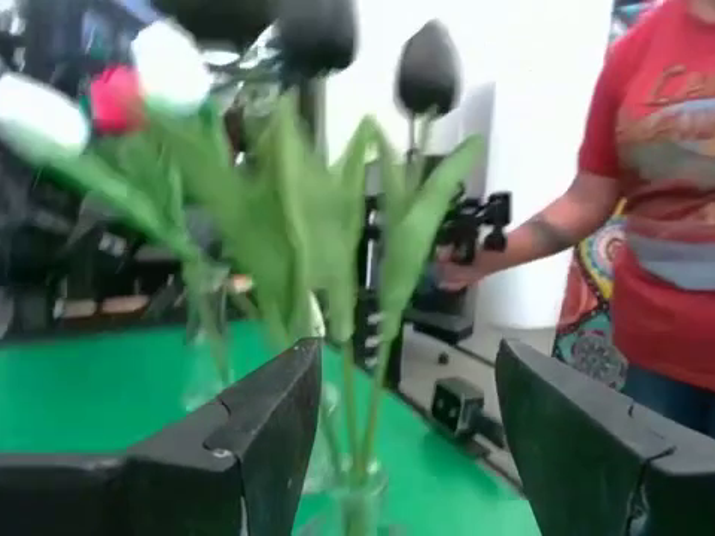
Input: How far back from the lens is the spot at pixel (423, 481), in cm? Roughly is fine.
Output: Close to 41 cm.
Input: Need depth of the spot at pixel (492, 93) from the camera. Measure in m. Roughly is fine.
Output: 3.04 m from the camera.
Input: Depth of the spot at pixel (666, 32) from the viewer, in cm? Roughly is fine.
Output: 64 cm from the camera.
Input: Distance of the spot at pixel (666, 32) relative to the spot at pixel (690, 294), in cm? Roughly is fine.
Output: 36 cm
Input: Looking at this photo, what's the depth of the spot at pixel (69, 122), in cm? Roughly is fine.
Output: Somewhere near 26 cm.
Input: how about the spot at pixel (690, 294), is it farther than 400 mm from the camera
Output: Yep.
